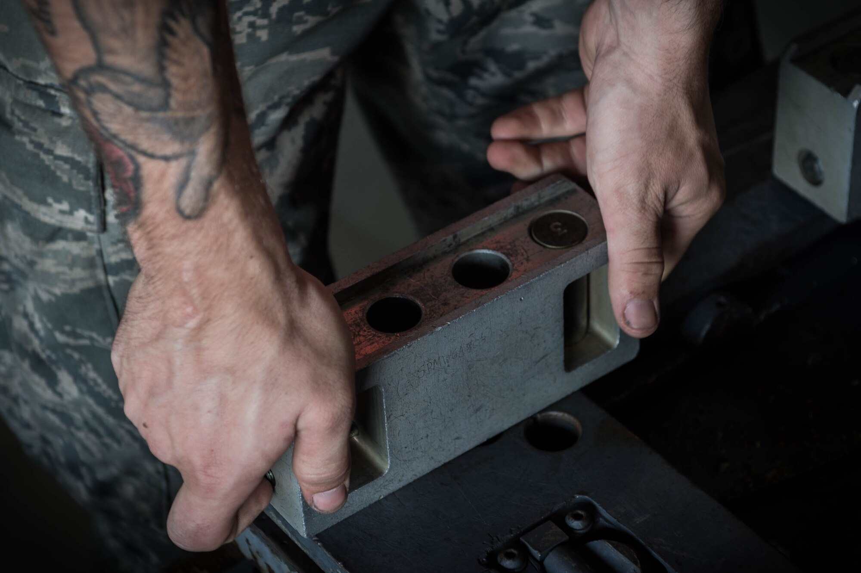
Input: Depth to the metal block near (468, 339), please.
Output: 56.6 centimeters
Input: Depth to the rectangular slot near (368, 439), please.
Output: 58.7 centimeters
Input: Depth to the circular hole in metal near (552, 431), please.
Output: 62.9 centimeters
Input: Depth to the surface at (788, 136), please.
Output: 72.6 centimeters
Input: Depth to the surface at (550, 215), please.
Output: 61.6 centimeters
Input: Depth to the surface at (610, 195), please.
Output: 60.8 centimeters
